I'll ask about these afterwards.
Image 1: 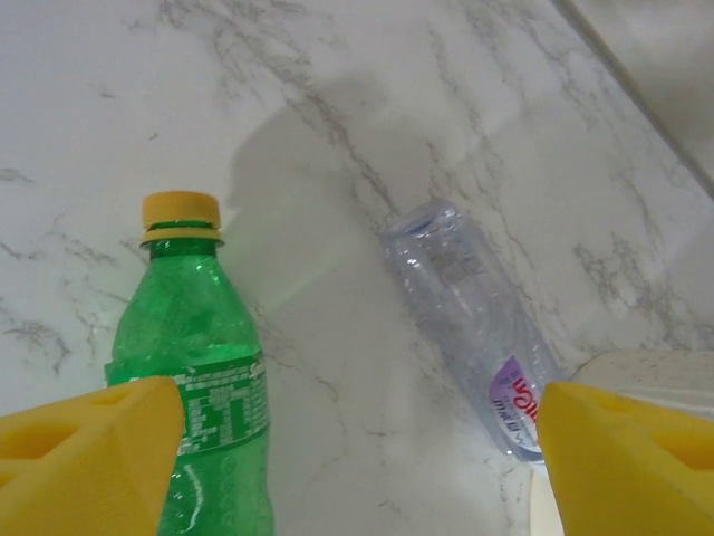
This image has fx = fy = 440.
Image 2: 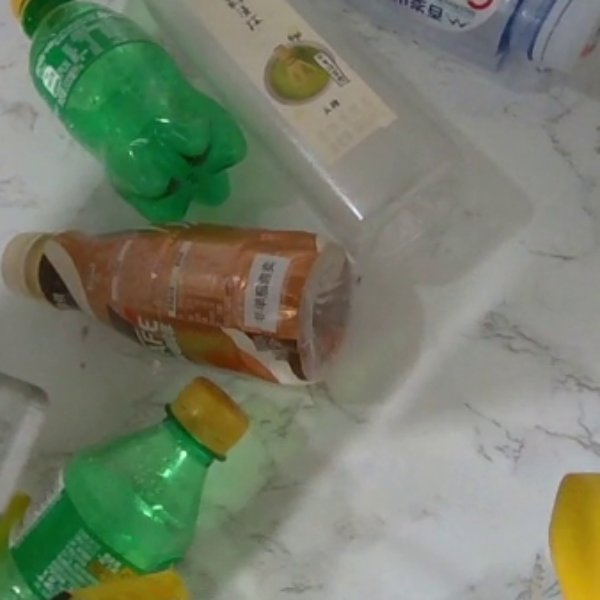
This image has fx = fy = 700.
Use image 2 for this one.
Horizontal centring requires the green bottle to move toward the right.
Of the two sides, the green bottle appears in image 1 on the left.
